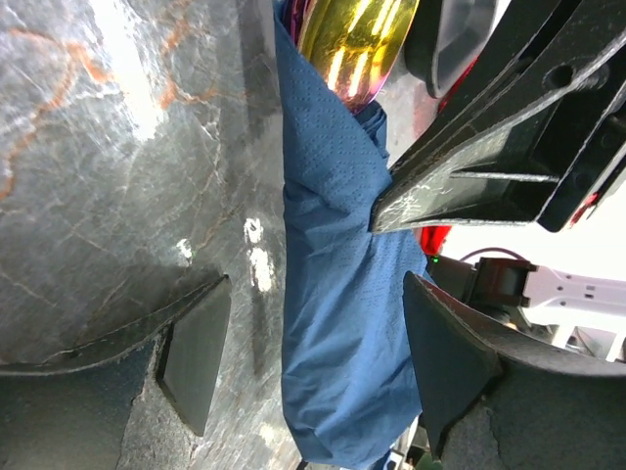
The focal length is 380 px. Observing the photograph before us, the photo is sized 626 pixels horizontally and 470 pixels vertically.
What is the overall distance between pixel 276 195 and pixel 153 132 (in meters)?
0.071

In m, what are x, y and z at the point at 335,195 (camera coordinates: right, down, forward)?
(0.006, -0.014, 0.134)

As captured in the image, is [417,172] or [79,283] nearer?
[79,283]

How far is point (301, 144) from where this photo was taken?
127 millimetres

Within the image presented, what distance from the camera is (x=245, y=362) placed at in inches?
7.31

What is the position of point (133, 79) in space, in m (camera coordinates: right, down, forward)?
(-0.047, -0.040, 0.097)

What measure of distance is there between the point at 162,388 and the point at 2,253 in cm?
4.5

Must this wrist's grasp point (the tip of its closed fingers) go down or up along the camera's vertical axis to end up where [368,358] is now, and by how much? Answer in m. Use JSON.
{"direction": "down", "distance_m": 0.037}

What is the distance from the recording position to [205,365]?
0.120 meters

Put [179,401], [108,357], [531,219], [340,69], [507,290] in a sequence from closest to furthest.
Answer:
1. [108,357]
2. [179,401]
3. [340,69]
4. [531,219]
5. [507,290]

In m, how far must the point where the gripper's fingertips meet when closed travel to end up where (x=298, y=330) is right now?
0.026

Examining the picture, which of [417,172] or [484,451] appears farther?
[417,172]

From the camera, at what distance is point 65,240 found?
9.2 centimetres

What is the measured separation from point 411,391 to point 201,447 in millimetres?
103

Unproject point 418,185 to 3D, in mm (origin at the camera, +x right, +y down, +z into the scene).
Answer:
(36, -19, 140)

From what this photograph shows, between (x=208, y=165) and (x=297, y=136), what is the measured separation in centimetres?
3.1

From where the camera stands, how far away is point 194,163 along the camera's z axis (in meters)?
0.123

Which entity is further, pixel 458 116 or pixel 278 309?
pixel 278 309

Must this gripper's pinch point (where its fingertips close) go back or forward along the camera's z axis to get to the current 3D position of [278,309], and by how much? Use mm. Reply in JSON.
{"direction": "forward", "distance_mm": 51}

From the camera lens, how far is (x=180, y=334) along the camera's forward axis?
0.099m

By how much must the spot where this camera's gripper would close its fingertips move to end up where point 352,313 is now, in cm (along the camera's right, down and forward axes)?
(1.6, 1.4, 1.1)

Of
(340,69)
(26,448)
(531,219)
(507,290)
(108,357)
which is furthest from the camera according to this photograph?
(507,290)

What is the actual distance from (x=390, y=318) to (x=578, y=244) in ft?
2.462

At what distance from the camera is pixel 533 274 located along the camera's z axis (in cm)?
47.4

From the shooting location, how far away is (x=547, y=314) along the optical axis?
1.486ft

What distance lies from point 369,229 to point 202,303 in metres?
0.067

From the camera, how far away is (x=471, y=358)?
8.2cm
